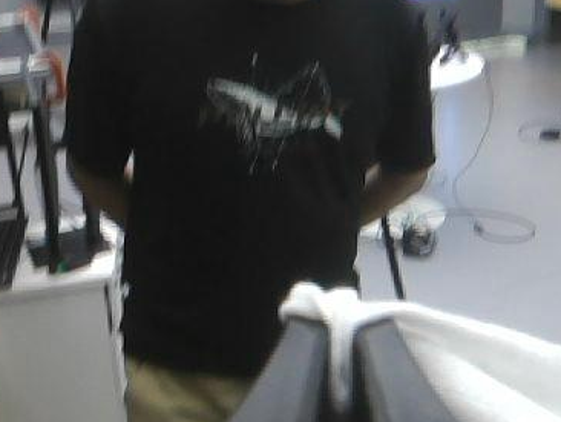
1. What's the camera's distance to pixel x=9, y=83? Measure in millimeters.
roughly 2201 mm
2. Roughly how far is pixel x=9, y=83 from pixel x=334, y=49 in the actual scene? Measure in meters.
roughly 1.568 m
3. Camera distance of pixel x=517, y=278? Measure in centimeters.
roughly 247.5 cm
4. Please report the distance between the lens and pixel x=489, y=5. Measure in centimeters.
roughly 458.5 cm
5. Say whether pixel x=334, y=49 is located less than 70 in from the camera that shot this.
yes
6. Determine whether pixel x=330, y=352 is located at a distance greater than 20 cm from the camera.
no
